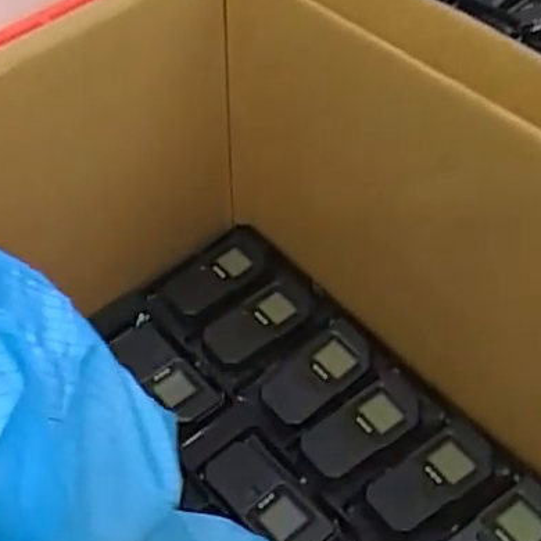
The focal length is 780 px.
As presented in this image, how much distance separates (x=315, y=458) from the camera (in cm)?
67.0

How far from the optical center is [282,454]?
2.213 feet

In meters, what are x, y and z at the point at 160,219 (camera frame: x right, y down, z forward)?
(-0.088, -0.040, 0.624)

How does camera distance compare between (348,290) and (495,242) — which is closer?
(495,242)

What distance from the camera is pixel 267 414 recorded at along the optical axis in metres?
0.697

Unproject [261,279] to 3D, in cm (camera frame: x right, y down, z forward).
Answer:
(-0.9, 1.0, 76.9)

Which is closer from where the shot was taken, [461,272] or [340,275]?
[461,272]

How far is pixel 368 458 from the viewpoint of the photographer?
668 mm

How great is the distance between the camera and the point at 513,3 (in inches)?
30.70

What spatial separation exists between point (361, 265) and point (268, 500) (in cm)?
22.9

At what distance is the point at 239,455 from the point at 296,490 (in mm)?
59

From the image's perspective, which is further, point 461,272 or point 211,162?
point 461,272

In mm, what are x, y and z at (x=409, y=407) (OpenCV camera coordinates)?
(121, 121, 697)

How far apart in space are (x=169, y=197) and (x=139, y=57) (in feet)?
0.365

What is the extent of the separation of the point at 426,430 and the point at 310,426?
99mm

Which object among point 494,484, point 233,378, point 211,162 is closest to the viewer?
point 211,162

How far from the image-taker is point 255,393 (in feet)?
2.323

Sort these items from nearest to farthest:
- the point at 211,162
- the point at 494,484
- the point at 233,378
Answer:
the point at 211,162 < the point at 494,484 < the point at 233,378

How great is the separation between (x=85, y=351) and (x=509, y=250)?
0.413 m

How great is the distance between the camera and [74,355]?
0.304 meters

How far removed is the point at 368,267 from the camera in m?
0.726

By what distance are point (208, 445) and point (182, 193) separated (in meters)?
0.225

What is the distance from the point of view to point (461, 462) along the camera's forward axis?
26.03 inches
